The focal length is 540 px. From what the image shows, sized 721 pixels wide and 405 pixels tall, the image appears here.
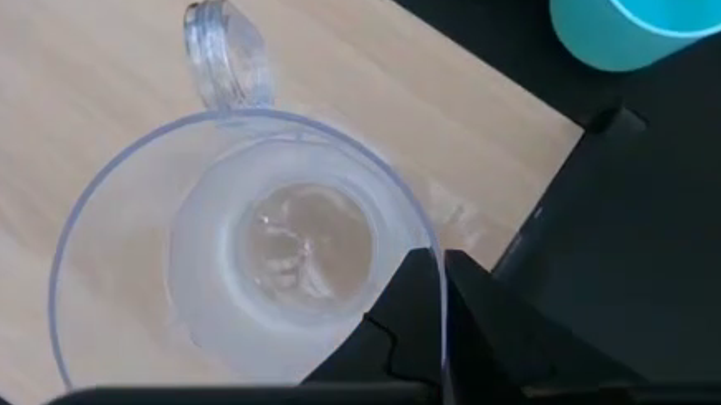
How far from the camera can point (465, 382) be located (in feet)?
0.271

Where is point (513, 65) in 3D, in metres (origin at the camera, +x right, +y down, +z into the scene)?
(0.096, -0.086, 0.329)

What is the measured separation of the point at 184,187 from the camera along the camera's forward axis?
123 millimetres

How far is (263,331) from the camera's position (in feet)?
0.426

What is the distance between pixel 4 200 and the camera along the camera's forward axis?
7.20 inches

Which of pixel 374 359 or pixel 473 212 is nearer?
pixel 374 359

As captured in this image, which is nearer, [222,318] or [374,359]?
[374,359]

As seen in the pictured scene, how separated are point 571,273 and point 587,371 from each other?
292 mm

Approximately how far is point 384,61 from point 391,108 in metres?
0.016

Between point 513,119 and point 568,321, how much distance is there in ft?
0.641

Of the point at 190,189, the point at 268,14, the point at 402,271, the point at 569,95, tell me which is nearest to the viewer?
the point at 402,271

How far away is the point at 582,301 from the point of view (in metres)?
0.330

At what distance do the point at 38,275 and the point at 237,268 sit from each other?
9.4 centimetres

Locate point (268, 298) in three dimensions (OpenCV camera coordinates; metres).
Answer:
(-0.022, 0.023, 0.131)

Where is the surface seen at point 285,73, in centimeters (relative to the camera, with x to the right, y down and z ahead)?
(-2.5, -4.3, 18.1)

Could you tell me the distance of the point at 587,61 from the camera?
31.1 cm

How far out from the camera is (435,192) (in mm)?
183

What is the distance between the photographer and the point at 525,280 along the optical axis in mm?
331

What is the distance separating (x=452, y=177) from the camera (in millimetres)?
183

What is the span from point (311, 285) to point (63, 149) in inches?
4.22

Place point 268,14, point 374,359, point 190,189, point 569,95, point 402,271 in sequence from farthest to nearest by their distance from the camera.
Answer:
point 569,95 > point 268,14 > point 190,189 > point 402,271 > point 374,359

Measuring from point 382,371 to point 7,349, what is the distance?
174mm

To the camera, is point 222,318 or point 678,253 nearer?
point 222,318
